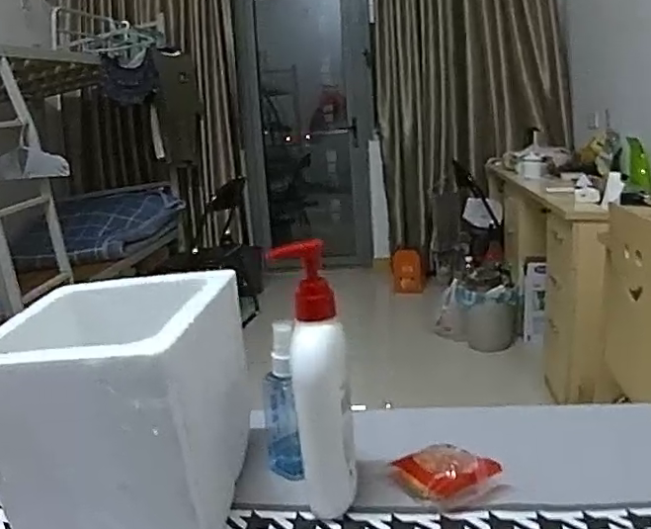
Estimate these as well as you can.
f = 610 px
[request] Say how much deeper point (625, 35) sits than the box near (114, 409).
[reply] About 2.1 m.
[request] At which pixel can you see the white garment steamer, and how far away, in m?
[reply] White garment steamer not visible.
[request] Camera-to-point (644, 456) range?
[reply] About 0.4 m.
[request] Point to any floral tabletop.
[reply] Not found.
